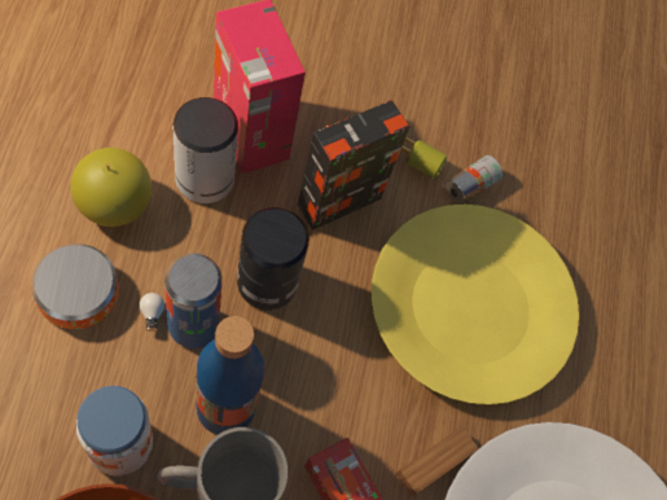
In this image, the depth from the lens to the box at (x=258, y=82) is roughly 89.9cm.
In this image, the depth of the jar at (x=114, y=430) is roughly 81.4cm.
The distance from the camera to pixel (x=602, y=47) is 120.3cm.
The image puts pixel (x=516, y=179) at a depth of 110.2cm.
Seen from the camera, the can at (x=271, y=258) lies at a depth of 88.4cm.
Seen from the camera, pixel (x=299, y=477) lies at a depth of 92.5cm.
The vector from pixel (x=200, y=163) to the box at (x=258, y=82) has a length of 10.9cm.
